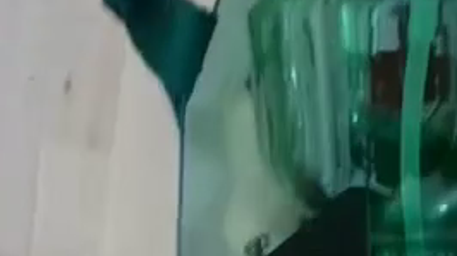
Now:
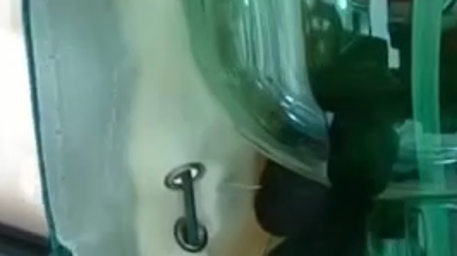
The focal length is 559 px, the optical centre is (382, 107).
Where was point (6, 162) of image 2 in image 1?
out of view
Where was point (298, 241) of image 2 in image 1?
on the gripper
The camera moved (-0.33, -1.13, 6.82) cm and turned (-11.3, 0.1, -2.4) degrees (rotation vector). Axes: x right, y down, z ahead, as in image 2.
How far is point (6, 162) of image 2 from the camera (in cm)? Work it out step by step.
Match in image 1: out of view, so can't triangulate
Depth ≈ 27.4 cm
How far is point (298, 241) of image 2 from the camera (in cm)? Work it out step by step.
Match in image 1: it moves with the camera, so can't triangulate
Depth ≈ 8.0 cm
